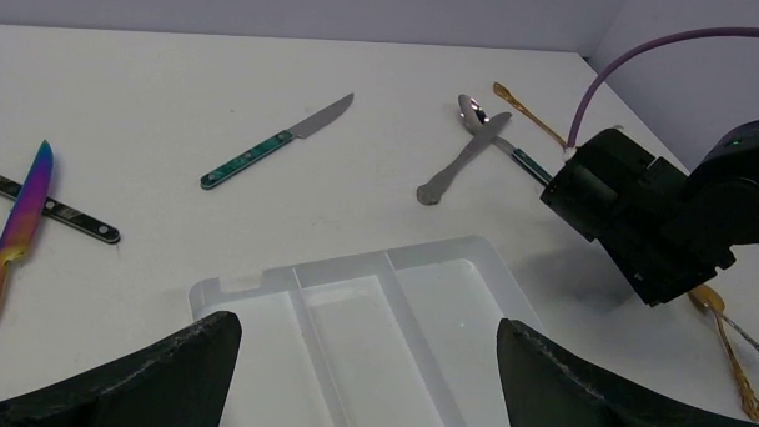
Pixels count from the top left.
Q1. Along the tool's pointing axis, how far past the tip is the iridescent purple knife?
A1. 155mm.

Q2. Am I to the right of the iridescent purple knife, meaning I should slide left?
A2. Yes.

